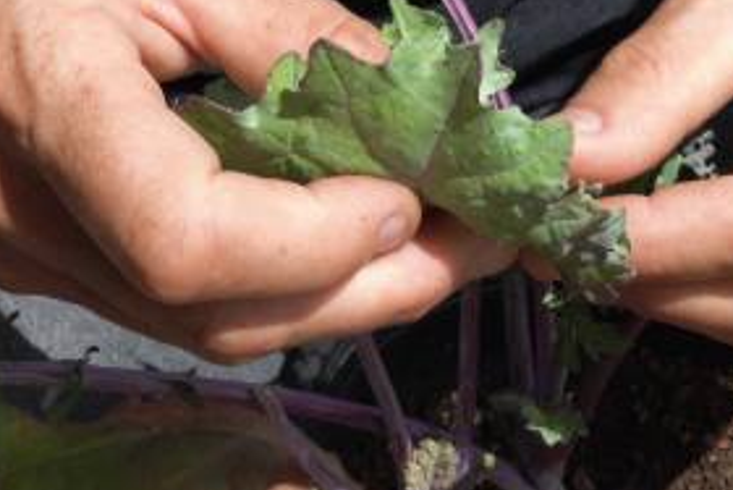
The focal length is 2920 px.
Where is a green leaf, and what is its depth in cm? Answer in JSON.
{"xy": [428, 145], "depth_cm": 63.6}
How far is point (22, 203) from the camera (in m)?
0.696
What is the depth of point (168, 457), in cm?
75.2
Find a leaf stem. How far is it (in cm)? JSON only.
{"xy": [247, 396], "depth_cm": 75.9}
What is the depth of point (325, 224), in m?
0.639
